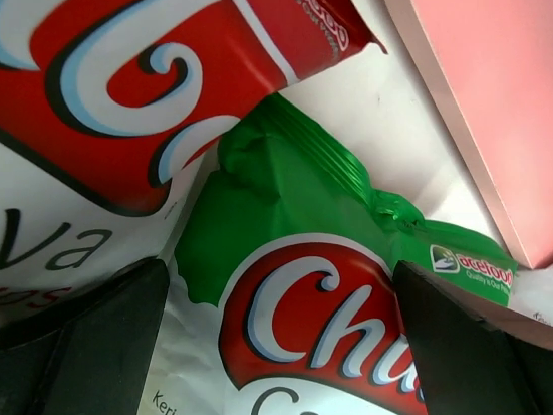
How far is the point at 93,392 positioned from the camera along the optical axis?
9.3cm

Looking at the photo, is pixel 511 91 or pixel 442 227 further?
pixel 511 91

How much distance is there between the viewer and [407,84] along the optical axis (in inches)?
8.08

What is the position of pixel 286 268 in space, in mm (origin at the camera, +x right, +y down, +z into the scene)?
(3, 20, 126)

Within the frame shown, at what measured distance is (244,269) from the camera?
127 mm

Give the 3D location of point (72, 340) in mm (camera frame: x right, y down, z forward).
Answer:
(-44, 29, 84)

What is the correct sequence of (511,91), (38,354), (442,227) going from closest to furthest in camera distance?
(38,354)
(442,227)
(511,91)

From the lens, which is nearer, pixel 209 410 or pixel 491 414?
pixel 491 414

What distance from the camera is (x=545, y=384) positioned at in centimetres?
6.3

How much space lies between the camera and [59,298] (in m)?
0.096

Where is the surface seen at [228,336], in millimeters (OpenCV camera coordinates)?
(-16, 42, 127)

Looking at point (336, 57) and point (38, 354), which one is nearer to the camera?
point (38, 354)

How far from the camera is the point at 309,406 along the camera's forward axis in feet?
0.433

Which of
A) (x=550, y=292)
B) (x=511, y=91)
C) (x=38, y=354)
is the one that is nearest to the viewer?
(x=38, y=354)

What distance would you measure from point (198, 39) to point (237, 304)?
8.1cm

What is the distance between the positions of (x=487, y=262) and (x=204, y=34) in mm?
168

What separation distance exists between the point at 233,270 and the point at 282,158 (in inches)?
1.59

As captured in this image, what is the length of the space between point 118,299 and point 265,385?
56mm

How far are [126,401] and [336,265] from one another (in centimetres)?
7.5

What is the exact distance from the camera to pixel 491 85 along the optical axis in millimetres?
204

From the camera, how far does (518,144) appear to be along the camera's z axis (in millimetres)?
234

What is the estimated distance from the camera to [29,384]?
7.0cm

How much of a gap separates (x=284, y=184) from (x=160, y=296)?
6.2 centimetres
